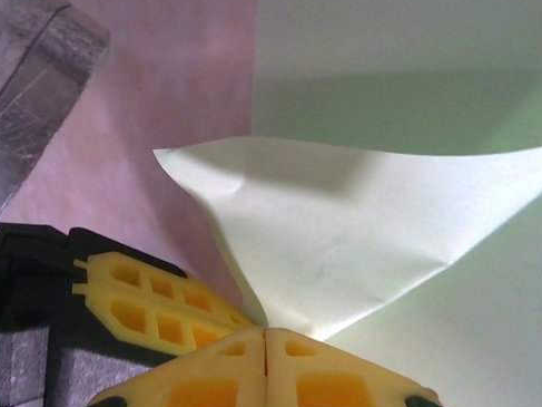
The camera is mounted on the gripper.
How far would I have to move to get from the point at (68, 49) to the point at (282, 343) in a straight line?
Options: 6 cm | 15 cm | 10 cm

6 cm

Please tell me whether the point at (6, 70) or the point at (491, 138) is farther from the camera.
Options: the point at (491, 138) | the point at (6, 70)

the point at (491, 138)

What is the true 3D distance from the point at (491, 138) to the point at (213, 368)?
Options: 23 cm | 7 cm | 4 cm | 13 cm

7 cm

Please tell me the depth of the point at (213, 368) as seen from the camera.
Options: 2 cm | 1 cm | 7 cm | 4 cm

7 cm

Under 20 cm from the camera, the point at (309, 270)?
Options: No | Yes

Yes

